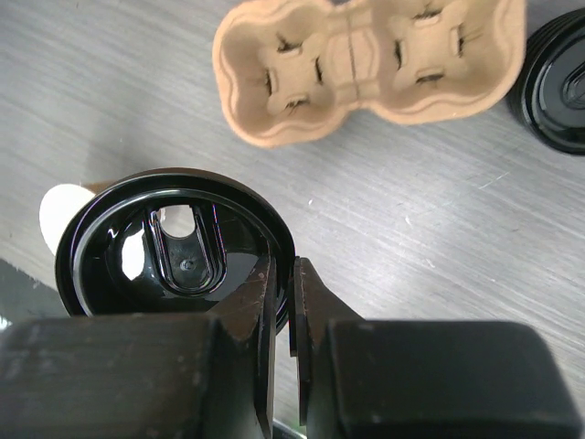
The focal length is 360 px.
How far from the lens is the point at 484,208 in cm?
32.0

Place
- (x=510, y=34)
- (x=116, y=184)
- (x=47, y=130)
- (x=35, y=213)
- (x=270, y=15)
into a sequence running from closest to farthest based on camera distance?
(x=116, y=184)
(x=510, y=34)
(x=270, y=15)
(x=47, y=130)
(x=35, y=213)

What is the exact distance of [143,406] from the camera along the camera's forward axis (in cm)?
2.9

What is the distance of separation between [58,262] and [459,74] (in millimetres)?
281

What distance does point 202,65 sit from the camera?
34.3 cm

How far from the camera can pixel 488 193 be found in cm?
31.5

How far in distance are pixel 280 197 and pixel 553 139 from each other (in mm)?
230

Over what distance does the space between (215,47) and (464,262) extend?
0.29 metres

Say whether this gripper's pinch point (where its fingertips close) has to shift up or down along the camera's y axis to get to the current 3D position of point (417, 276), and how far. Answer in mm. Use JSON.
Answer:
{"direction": "down", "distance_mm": 39}

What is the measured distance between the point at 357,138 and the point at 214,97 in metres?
0.15

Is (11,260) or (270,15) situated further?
(11,260)

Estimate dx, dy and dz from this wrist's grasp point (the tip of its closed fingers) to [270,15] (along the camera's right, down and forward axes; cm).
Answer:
(-1.4, -16.4, 10.5)

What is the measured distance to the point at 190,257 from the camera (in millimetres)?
149

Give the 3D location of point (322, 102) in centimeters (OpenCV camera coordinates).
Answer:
(2.3, -9.6, 29.6)

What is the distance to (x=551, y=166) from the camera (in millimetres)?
296

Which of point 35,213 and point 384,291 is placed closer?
point 384,291

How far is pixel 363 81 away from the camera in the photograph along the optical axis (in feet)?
0.83

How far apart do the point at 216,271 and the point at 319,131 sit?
156mm

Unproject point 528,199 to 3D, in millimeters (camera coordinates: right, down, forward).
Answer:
(204, -17, 309)

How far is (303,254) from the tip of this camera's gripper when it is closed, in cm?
23.2

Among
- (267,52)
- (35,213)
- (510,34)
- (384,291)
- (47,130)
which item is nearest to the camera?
(510,34)

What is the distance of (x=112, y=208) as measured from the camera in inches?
4.98

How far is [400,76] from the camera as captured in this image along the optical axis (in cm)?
28.0

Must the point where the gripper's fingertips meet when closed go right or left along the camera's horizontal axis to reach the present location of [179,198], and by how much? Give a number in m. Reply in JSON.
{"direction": "left", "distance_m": 0.040}

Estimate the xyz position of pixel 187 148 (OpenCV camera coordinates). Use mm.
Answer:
(-111, -74, 375)

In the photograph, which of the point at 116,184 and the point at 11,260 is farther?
the point at 11,260

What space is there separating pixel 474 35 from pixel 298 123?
0.453 ft
